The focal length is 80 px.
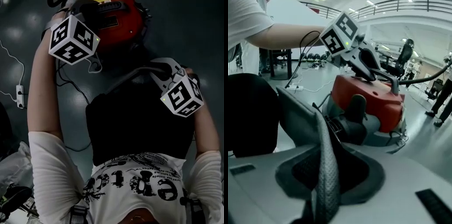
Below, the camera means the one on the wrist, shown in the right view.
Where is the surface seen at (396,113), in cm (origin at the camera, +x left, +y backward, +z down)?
(-12.4, -16.7, 0.7)

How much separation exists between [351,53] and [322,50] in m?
4.478

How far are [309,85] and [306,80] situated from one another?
0.880ft

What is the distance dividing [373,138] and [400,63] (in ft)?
6.700

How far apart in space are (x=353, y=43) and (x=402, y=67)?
1990 millimetres

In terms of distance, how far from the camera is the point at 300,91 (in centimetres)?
96.2

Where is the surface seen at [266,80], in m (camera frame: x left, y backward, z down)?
(1.309, -1.069, -0.533)

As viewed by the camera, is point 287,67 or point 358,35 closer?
point 358,35

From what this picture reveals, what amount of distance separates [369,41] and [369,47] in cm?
460.3

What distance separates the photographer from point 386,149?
0.647 ft

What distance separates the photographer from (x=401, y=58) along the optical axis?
1317mm

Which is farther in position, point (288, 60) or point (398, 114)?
point (288, 60)

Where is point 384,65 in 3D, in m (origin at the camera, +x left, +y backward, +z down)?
(-1.092, -1.679, -1.068)

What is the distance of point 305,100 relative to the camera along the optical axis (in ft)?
2.745

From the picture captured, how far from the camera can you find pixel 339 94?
0.208 meters

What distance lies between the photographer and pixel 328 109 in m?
0.256

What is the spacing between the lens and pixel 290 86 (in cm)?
94.6

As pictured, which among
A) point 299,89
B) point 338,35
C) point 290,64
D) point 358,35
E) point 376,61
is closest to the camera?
point 338,35

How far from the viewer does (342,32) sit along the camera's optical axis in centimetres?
12.3

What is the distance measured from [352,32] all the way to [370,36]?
4.764m

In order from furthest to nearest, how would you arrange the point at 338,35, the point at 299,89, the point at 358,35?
the point at 299,89 → the point at 358,35 → the point at 338,35

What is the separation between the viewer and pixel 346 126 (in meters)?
0.143

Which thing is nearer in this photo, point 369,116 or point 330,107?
point 369,116
